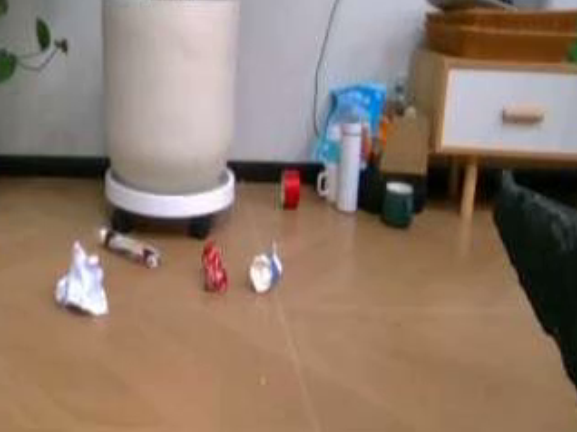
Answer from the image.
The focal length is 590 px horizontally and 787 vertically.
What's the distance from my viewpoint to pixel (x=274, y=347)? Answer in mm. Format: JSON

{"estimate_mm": 1238}

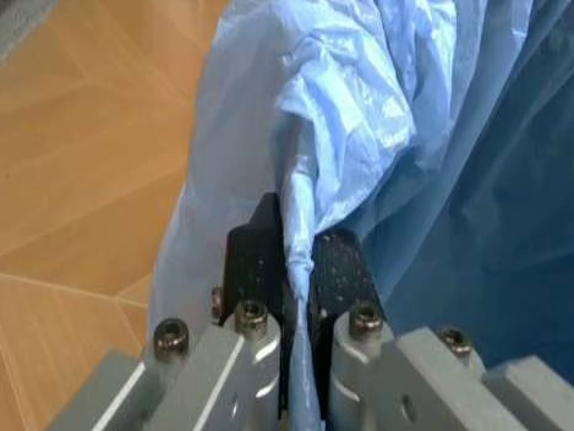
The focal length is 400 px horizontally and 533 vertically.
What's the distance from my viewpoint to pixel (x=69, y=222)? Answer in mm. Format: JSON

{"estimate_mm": 604}

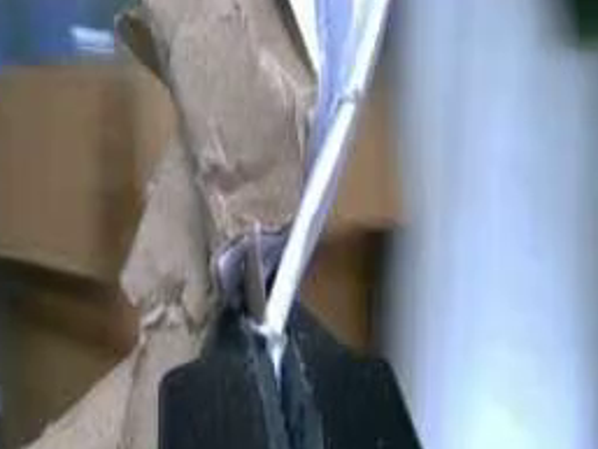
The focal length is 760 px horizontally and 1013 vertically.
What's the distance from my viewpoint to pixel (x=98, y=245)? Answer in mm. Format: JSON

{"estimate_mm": 811}

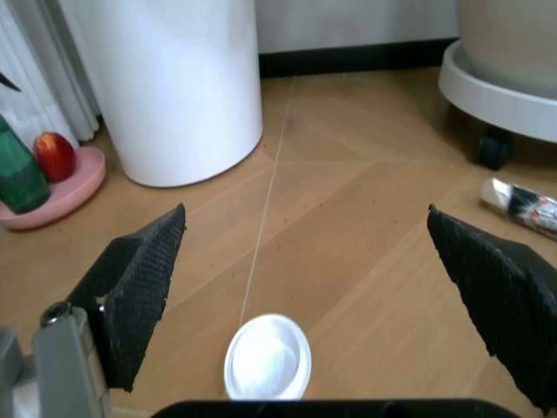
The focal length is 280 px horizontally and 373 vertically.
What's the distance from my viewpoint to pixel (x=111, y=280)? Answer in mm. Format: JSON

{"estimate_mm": 76}

